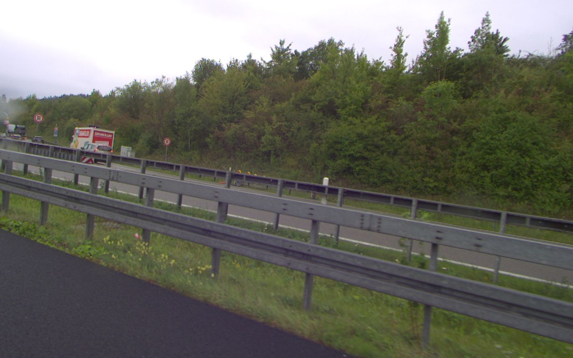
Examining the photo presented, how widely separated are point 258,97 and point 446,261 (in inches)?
1438

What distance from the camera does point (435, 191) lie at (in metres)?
26.2

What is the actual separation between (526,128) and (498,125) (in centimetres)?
165

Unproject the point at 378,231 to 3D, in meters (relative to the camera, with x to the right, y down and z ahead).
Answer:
(0.95, 0.52, 4.34)

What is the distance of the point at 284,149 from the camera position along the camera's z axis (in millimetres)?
35057

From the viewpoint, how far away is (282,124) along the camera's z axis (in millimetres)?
38017

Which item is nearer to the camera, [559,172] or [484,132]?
[559,172]

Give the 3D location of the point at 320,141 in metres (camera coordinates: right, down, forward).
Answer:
(2.71, -2.98, 33.14)

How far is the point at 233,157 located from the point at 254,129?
3724 mm

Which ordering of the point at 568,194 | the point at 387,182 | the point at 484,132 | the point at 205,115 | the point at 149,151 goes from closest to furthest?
the point at 568,194 → the point at 484,132 → the point at 387,182 → the point at 205,115 → the point at 149,151

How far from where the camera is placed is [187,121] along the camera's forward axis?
41.5 metres

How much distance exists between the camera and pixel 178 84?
43257 mm

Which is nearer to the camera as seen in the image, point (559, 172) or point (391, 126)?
point (559, 172)

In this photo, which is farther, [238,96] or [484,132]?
[238,96]

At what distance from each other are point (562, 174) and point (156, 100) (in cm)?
4057

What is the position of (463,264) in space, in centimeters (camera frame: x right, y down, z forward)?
(334, 156, 813)

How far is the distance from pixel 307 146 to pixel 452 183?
480 inches

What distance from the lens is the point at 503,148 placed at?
970 inches

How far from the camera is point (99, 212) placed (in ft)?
19.3

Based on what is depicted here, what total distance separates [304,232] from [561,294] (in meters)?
4.36

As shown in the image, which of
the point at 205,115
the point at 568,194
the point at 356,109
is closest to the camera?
the point at 568,194

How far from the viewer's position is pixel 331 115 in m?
36.6

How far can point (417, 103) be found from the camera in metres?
34.4
